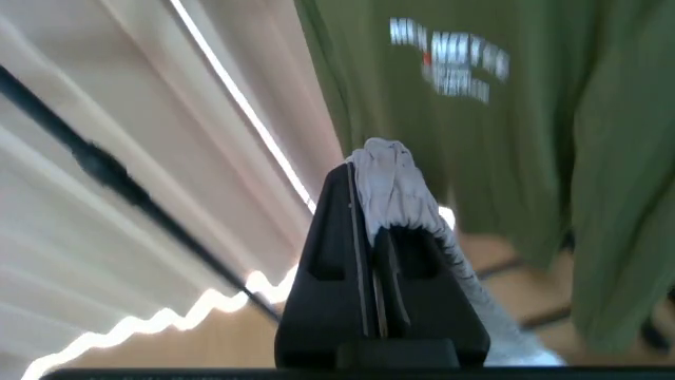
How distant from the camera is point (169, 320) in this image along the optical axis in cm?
114.3

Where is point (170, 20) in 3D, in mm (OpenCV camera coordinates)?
(-241, -247, 500)

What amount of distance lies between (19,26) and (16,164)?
0.888ft

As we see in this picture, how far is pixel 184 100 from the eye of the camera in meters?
0.600

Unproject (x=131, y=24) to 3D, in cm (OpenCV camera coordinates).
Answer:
(-29.9, -24.1, 49.9)

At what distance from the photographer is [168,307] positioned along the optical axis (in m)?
1.095

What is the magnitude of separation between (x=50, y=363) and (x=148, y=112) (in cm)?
122.0

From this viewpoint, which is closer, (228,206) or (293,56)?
(293,56)

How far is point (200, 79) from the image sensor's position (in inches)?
22.63

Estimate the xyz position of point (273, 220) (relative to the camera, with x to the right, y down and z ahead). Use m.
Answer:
(-0.153, 0.079, 0.866)

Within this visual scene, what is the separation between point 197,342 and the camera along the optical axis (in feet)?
3.596

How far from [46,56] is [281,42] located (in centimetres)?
35.4

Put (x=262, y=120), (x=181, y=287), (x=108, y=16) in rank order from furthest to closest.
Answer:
(x=181, y=287) → (x=262, y=120) → (x=108, y=16)

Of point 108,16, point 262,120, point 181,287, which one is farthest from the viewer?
point 181,287

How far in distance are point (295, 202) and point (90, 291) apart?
2.188 feet

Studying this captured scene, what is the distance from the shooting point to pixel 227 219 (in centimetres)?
84.2

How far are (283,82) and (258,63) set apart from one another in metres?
0.053

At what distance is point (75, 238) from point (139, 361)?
1.921ft

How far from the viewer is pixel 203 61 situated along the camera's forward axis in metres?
0.554

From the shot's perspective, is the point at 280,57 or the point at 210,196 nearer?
the point at 280,57

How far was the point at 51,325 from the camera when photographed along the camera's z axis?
105.0cm

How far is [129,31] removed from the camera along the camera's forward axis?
50.6 centimetres

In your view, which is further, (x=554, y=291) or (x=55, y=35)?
(x=554, y=291)
